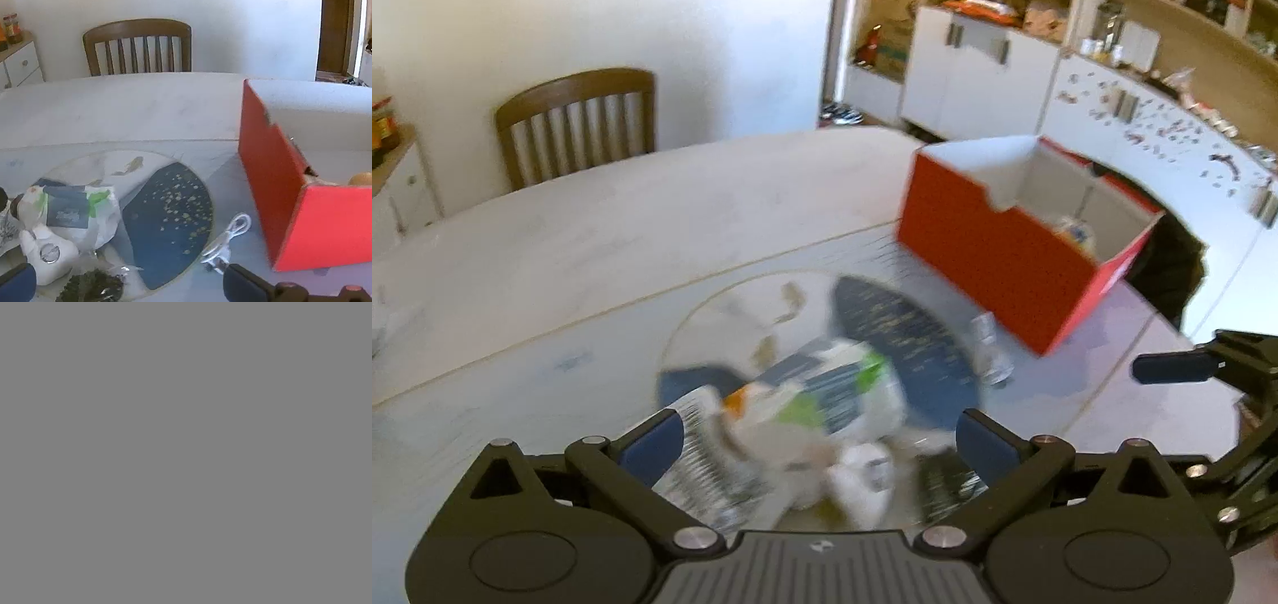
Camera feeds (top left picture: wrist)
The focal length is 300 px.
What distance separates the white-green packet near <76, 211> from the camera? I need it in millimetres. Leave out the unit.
287
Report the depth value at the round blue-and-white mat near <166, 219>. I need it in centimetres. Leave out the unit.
32.8
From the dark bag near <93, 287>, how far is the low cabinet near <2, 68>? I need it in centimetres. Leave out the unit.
103.6
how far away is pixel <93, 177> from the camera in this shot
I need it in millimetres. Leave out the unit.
391
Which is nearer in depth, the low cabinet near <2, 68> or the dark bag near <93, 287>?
dark bag
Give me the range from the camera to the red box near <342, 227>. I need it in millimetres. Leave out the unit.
233
